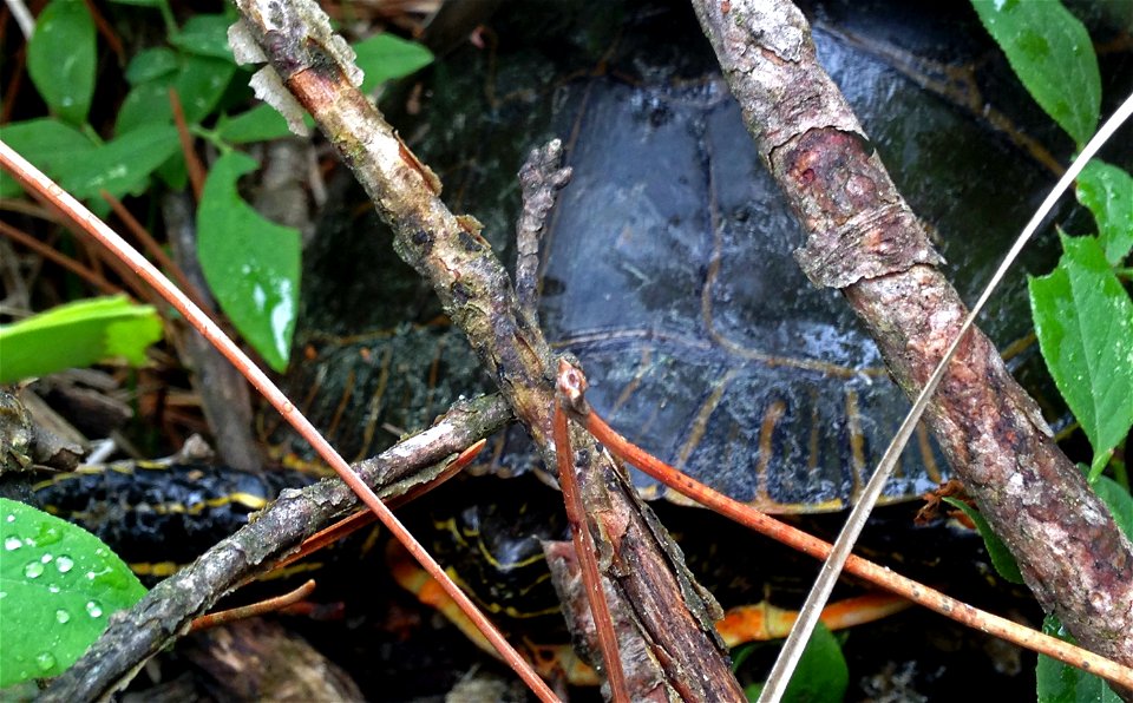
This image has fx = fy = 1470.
camera-to-green foliage @ [249, 261] minus camera-to-reddish pine needle @ [251, 609], in inches? Roughly is fine. Return JSON.

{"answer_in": 5}

depth from camera for the thin dry stick @ [371, 518]
(Unit: inches) Roughly is fine. Return JSON.

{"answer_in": 11}

What's the camera's distance to point [287, 526], in inches? Roughly is fine. Return JSON.

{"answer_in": 10}

closest to cam between point [1061, 31] and point [19, 590]? Return JSON.

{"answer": "point [19, 590]"}

Are the camera and point [1028, 145] less than 37 inches apart? Return JSON.

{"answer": true}

Find the real distance, not the image one, between the green foliage @ [249, 261] and the reddish pine needle @ [251, 609]. (Unit: inches) Roughly is fine. Return JSON.

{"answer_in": 6}

